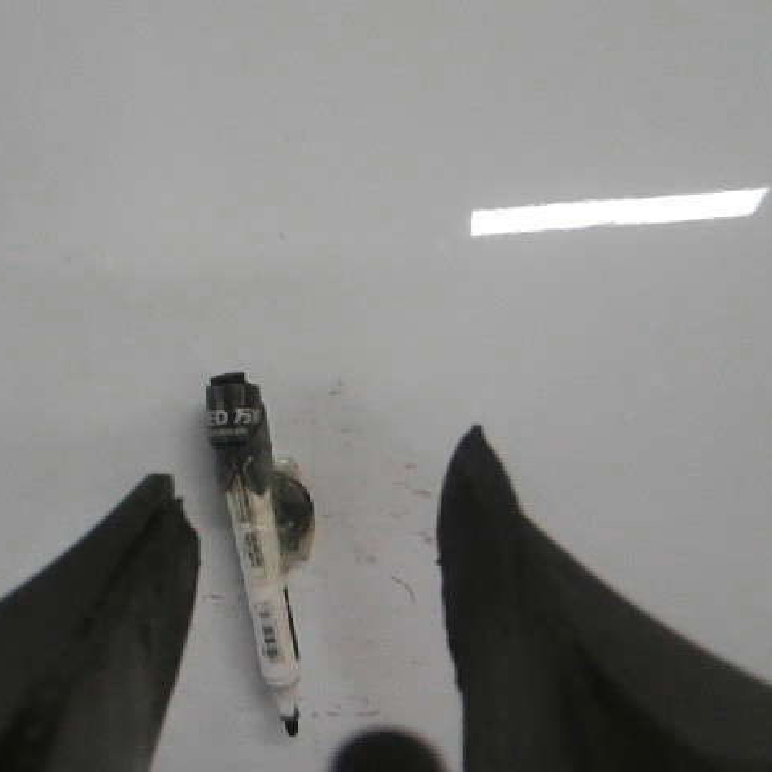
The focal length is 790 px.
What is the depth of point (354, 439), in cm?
29.5
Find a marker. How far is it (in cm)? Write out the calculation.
Pixel: (238, 427)
Edges: (229, 373), (283, 723)
Span in pixels = sqrt((283 - 229)^2 + (723 - 373)^2) = 354 px
Physical span: about 13.2 cm
Distance = focal length * physical span / span in pixels = 790 * 13.2 / 354 = 29.5 cm
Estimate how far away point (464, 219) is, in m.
0.281
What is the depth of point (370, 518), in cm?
29.9
